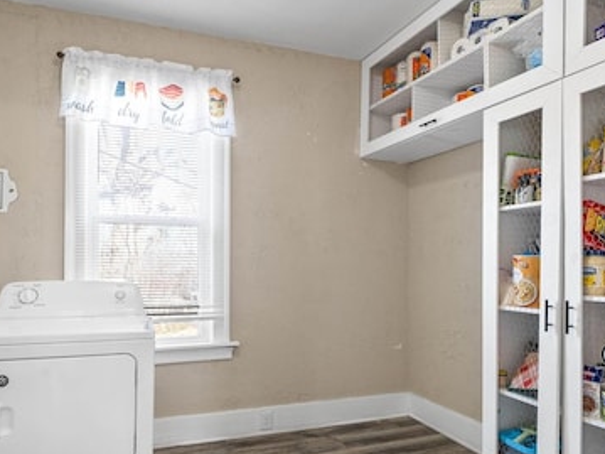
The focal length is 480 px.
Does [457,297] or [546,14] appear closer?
[546,14]

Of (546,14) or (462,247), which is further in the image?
(462,247)

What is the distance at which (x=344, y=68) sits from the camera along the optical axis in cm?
337

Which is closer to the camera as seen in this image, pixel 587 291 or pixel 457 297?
pixel 587 291

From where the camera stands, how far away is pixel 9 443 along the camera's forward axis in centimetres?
169

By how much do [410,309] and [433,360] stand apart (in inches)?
16.0

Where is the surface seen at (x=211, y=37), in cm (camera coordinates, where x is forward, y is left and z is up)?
(300, 57, 116)

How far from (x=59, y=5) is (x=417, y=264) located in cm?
270

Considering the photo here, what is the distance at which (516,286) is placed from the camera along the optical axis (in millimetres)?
2087

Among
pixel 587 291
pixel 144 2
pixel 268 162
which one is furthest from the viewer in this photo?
pixel 268 162

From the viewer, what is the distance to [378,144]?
3.15m

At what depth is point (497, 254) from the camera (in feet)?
7.04

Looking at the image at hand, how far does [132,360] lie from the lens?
6.16ft

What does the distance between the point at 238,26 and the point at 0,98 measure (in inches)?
54.4

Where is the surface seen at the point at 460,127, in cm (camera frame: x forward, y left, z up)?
(258, -83, 52)

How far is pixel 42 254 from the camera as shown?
2.53m

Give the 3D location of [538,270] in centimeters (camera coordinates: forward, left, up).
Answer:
(201, -97, -19)

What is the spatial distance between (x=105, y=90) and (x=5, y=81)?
0.51 meters

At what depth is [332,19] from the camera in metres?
2.83

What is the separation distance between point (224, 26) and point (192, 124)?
0.61 meters

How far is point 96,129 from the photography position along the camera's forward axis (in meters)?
2.70

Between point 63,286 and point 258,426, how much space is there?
146 cm

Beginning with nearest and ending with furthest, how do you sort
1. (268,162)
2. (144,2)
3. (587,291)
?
1. (587,291)
2. (144,2)
3. (268,162)
